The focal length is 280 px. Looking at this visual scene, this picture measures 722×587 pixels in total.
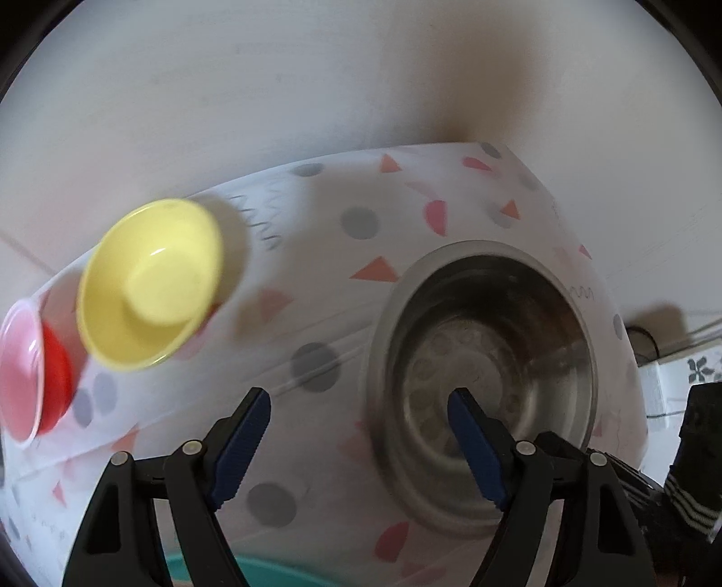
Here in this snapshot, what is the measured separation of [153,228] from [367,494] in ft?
0.747

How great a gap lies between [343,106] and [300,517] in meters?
0.320

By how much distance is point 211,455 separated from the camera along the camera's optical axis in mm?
64

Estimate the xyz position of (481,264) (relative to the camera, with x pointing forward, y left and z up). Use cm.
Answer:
(14.6, -7.1, 2.8)

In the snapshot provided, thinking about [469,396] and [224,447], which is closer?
[224,447]

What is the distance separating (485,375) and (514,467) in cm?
12.1

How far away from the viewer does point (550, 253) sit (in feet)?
0.726

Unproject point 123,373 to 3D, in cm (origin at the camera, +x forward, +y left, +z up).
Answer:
(14.1, 16.7, -4.2)

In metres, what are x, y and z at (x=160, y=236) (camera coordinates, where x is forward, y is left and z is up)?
(0.154, 0.141, 0.055)

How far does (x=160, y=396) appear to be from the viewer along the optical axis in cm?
14.3

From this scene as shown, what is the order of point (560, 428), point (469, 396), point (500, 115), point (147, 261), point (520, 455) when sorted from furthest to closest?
point (500, 115), point (147, 261), point (560, 428), point (469, 396), point (520, 455)

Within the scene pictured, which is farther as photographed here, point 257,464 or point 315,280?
point 315,280

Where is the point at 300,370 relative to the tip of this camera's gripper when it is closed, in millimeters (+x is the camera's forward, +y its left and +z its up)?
(33, 35, 0)

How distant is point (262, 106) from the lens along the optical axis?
0.536 ft

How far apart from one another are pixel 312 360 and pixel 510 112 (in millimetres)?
409

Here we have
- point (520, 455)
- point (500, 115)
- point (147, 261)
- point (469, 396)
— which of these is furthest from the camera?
point (500, 115)

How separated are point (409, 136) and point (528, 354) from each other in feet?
0.844

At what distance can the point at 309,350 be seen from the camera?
0.168 m

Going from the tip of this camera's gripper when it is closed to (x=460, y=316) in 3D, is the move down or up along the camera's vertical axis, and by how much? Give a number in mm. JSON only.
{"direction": "up", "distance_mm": 33}

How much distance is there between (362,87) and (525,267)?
0.201m

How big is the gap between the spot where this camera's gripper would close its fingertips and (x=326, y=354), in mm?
44

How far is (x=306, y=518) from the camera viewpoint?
135mm

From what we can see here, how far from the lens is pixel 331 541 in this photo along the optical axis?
0.433ft

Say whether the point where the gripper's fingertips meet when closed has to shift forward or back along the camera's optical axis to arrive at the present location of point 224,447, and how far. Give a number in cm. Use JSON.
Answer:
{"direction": "back", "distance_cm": 6.2}

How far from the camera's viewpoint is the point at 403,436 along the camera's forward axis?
0.155m

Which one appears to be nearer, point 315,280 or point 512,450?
point 512,450

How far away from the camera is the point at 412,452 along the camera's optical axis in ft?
0.500
